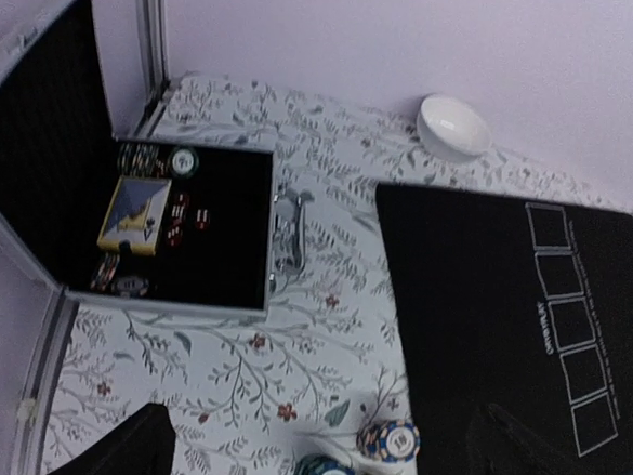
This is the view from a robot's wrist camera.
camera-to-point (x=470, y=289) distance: 42.8 centimetres
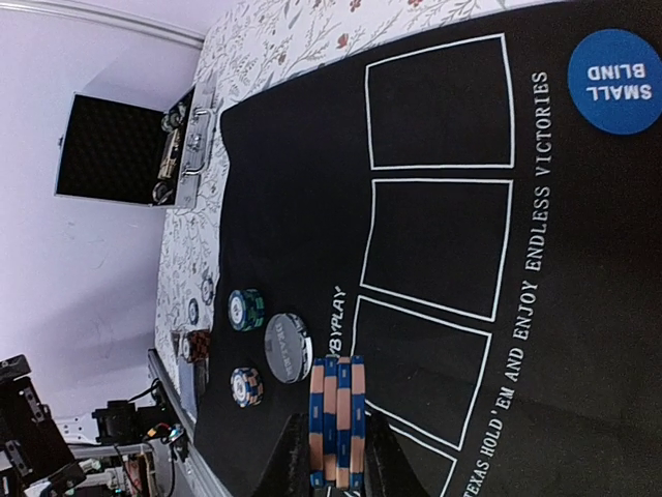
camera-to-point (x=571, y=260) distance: 13.3 centimetres
